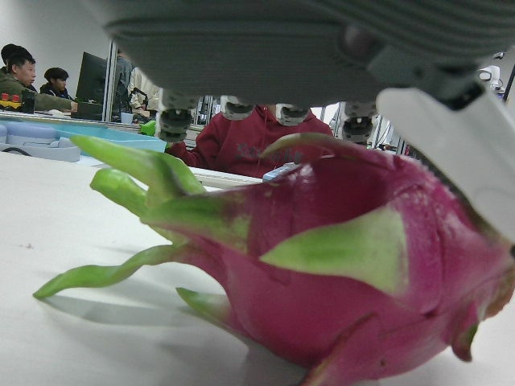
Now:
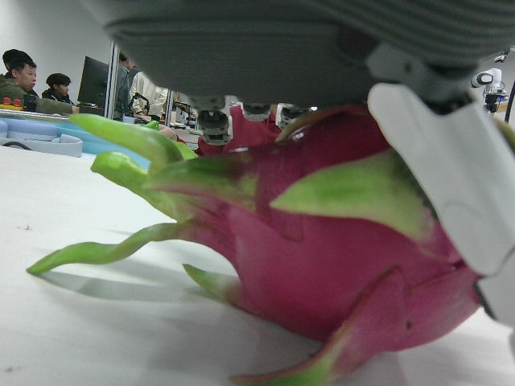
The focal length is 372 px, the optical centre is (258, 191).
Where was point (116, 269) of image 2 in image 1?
[114, 290]
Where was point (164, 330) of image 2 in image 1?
[159, 356]
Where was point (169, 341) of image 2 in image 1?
[163, 367]
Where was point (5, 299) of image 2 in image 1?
[11, 326]
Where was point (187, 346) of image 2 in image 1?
[180, 372]
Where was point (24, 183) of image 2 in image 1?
[25, 196]
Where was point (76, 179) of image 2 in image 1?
[75, 190]
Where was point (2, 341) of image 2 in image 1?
[10, 370]
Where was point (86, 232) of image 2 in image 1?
[86, 251]
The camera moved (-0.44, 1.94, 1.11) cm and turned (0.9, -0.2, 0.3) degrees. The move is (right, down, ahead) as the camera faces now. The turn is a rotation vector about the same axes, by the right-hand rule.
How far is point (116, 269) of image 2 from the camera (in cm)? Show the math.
Same point in image 1: (114, 290)
Lens distortion: small
Without the rotation = (114, 290) rotated by (-0.9, 0.2, -0.3) degrees = (115, 297)
Shift in y = 297 - 269 = 28 px
Pixels from centre = 297 - 191 = 106 px
Depth = (focal length * move down - pixels from centre * move ahead) / shift = (372 * 1.94 - 106 * 1.11) / 28 = (721.68 - 117.66) / 28 = 604.02 / 28 = 21.6 cm
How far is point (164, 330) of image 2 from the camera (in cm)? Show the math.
Same point in image 1: (159, 356)
Lens distortion: small
Without the rotation = (159, 356) rotated by (-0.9, 0.2, -0.3) degrees = (161, 363)
Shift in y = 363 - 330 = 33 px
Pixels from centre = 363 - 191 = 172 px
Depth = (focal length * move down - pixels from centre * move ahead) / shift = (372 * 1.94 - 172 * 1.11) / 33 = (721.68 - 190.92) / 33 = 530.76 / 33 = 16.1 cm
